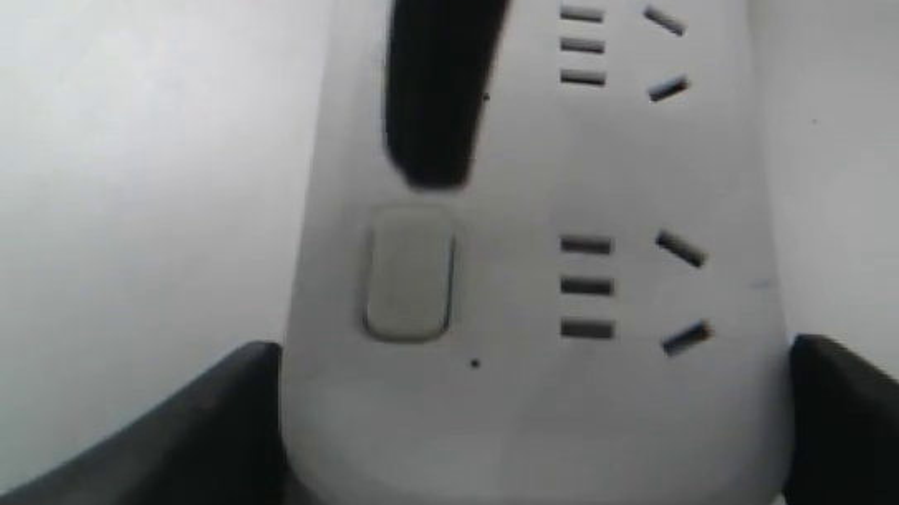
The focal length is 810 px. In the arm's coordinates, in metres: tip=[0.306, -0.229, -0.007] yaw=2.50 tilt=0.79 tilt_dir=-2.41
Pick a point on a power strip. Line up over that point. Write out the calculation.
Power strip: at (547, 403)
Going straight down, the gripper lands at: (538, 432)
Gap right in the image ≈ -0.004 m
Gap up in the image ≈ 0.001 m
Image right, in the arm's axes = (cos(yaw), sin(yaw)) = (cos(2.50), sin(2.50)) = (-0.801, 0.598)
Image up, in the arm's axes = (-sin(yaw), cos(yaw)) = (-0.598, -0.801)
Move = gap right · image right + gap up · image up = -0.004 · (-0.801, 0.598) + 0.001 · (-0.598, -0.801) = (0.003, -0.003) m
Target = tip + move = (0.306, -0.229) + (0.003, -0.003) = (0.309, -0.232) m
Length of the move = √(0.003² + (-0.003)²) = 0.004 m
Already lined up (within 0.02 m)? 0.004 < 0.02, so yes
